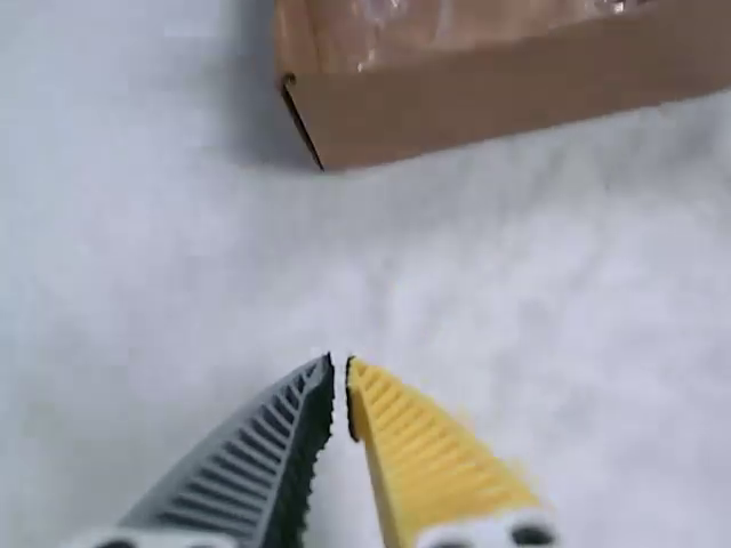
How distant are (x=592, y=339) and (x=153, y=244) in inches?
5.90

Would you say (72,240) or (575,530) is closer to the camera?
(575,530)

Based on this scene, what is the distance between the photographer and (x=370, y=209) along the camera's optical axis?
17.9 cm

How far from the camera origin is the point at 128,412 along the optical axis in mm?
165

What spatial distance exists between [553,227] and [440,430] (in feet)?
0.297

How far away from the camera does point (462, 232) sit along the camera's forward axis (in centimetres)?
17.0

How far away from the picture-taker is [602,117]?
0.175 meters

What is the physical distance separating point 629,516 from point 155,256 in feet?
0.549

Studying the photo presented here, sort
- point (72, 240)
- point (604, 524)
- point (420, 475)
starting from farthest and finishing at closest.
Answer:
point (72, 240) > point (604, 524) > point (420, 475)

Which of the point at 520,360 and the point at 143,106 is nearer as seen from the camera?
the point at 520,360

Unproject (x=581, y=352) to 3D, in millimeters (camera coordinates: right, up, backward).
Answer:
(63, -22, -151)

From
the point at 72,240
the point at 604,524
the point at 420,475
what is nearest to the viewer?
the point at 420,475

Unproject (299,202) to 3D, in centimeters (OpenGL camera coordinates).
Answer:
(-2.4, 2.6, -18.4)

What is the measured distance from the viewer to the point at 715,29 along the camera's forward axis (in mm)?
142

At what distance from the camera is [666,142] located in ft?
0.562

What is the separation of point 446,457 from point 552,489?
6.1 centimetres

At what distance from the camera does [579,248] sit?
0.162 metres

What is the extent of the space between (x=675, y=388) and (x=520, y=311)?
0.046m

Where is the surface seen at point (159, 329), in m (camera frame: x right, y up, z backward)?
(-0.070, -0.018, -0.174)

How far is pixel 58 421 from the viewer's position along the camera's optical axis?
0.167 meters

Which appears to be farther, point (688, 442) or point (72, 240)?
point (72, 240)

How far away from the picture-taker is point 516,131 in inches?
6.80
